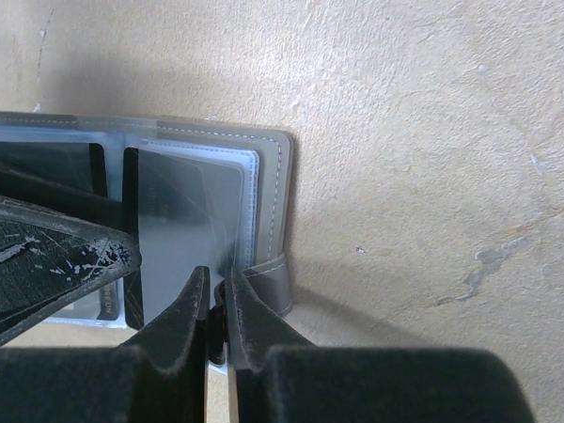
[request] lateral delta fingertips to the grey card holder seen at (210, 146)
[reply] left by 0.3 centimetres
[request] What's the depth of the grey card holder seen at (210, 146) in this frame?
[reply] 15.0 centimetres
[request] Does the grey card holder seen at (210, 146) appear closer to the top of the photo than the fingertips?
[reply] yes
